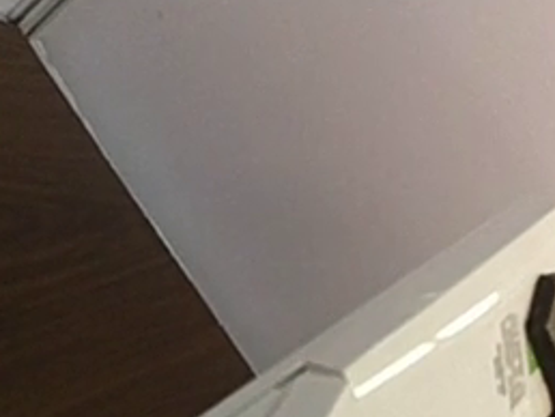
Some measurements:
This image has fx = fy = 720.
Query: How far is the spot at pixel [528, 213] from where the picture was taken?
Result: 0.174 metres.
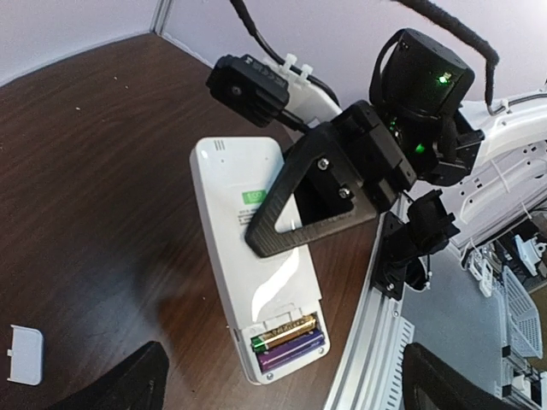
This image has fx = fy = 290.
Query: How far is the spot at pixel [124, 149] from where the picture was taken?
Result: 0.366 metres.
